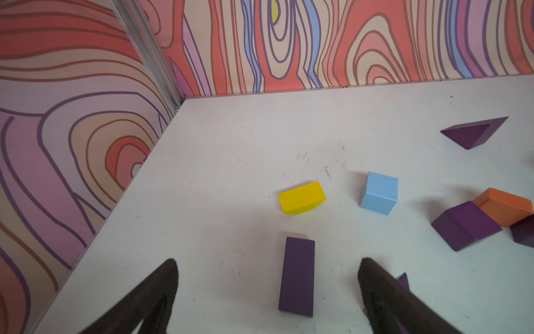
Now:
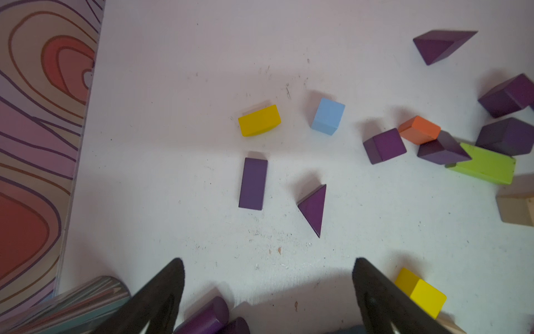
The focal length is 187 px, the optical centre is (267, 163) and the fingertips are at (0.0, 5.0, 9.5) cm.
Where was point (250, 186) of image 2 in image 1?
[294, 278]
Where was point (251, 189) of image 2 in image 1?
[295, 284]
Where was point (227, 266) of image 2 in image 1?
out of view
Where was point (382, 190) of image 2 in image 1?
[491, 291]
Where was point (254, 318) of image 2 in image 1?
out of view
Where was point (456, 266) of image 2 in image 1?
out of view
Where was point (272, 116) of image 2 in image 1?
[316, 192]
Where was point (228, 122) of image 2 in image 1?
[265, 201]
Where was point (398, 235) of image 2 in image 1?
out of view
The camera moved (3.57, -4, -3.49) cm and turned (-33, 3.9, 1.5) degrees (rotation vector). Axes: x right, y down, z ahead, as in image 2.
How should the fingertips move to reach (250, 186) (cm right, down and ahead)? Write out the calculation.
Match in image 1: (294, 278)
Lens distortion: small
Without the rotation = (294, 278) rotated by (33, -3.9, -1.5) degrees = (279, 158)
Parallax in x = 279 - 250 = 29 px
Pixels from centre = 279 - 267 = 12 px
Depth = (focal length * move right - pixels from centre * move ahead) / parallax = (187 * 3.57 - 12 * (-3.49)) / 29 = (667.59 - (-41.88)) / 29 = 709.47 / 29 = 24.5 cm
Right of the camera: about -2.3 cm
Down from the camera: about 2.7 cm
From the fingertips = (right, down, depth) - fingertips = (-2.3, 2.7, 24.5) - (0.0, 5.0, 9.5) = (-2.3, -2.3, 15.0) cm
Between the fingers? no
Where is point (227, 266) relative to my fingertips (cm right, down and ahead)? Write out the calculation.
Match in image 1: out of view, so can't triangulate
Estimated depth: about 24.1 cm
Right of the camera: about -5.2 cm
Down from the camera: about 12.4 cm
From the fingertips = (right, down, depth) - fingertips = (-5.2, 12.4, 24.1) - (0.0, 5.0, 9.5) = (-5.2, 7.4, 14.6) cm
Between the fingers? no
